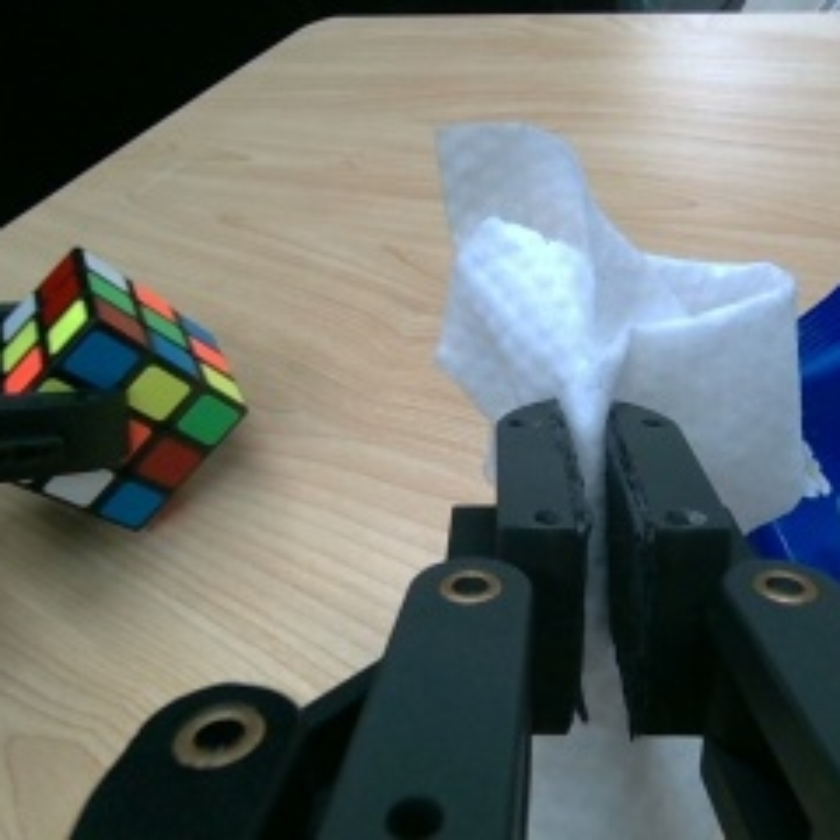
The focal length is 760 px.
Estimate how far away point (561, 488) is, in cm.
8.2
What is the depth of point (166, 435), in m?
0.243
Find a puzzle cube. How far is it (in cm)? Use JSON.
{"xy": [96, 337], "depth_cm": 21.5}
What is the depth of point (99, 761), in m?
0.202
